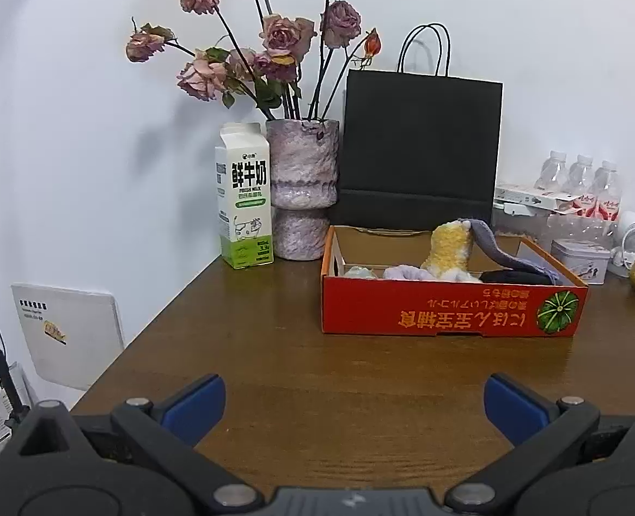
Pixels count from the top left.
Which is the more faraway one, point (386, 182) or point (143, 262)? Point (143, 262) is the farther one.
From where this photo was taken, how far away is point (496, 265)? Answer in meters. Depth: 0.629 meters.
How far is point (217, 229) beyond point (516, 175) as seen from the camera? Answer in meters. My estimate is 0.122 meters.
